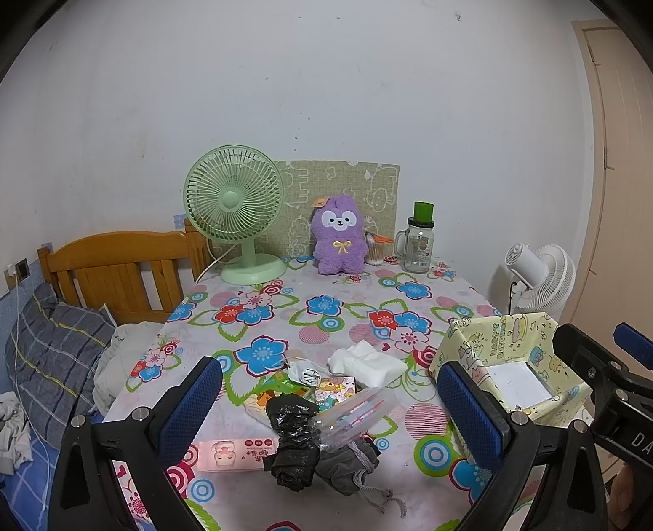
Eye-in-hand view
1. How far is the floral-clothed table at (360, 323) from me, looking through this camera?
Around 45.4 centimeters.
2. Tell me how far it is between the floral-clothed table at (360, 323) and the wooden bed headboard at (115, 269).
Around 85.1 centimeters.
3. The surface at (315, 442) is less than 30 centimeters from camera, true? Reply YES or NO.
YES.
4. I want to know how far the surface at (170, 205) is from the camera.
Around 68.0 centimeters.
5. Checking: how far is the wooden bed headboard at (115, 269) from my camera right now?
Around 69.8 centimeters.
6. Work out how far the surface at (315, 442) is from the scuffed white wall at (326, 96).
Around 76.1 centimeters.
7. The scuffed white wall at (326, 96) — depth?
Around 61.4 centimeters.
8. What's the range from the camera to the surface at (486, 438)?
Around 5.7 centimeters.
